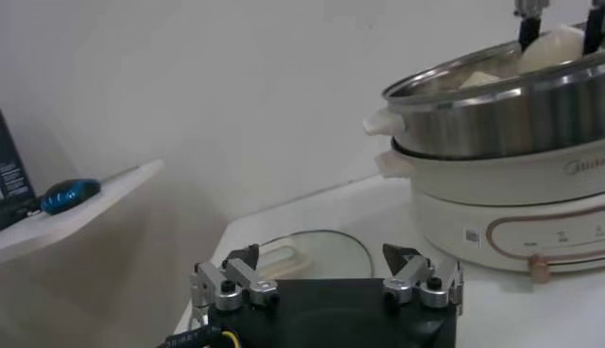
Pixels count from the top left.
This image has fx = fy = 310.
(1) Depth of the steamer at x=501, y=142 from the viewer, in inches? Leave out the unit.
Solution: 11.4
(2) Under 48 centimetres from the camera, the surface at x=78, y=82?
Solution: No.
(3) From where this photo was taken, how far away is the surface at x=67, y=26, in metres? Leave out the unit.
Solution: 0.661
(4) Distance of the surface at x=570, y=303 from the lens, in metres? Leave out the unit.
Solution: 0.296
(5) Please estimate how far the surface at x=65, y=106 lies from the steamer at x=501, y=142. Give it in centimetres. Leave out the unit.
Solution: 86.0
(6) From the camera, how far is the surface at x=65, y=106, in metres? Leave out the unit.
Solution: 0.710
